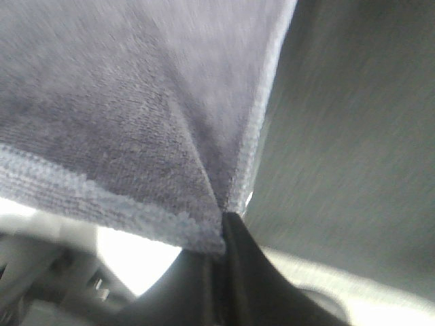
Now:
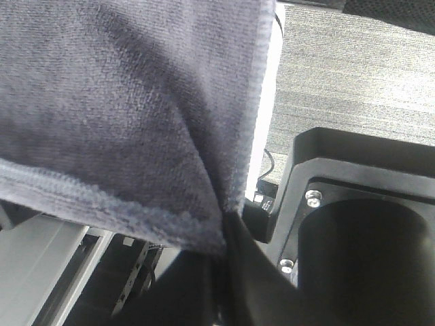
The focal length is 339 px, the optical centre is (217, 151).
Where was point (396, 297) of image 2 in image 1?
moved
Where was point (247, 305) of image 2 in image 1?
on the gripper
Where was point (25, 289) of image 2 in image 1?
out of view
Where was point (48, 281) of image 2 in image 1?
out of view
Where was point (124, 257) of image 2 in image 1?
out of view
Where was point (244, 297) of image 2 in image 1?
on the gripper
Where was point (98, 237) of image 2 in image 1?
out of view
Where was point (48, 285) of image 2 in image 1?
out of view
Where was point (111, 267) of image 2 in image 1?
out of view
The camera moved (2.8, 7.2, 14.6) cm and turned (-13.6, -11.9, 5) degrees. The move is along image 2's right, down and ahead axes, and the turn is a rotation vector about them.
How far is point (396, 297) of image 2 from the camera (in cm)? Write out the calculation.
Same point in image 1: it moved, so can't triangulate
Depth ≈ 14.7 cm
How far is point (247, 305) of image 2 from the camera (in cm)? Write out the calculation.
Same point in image 1: it moves with the camera, so can't triangulate
Depth ≈ 6.6 cm
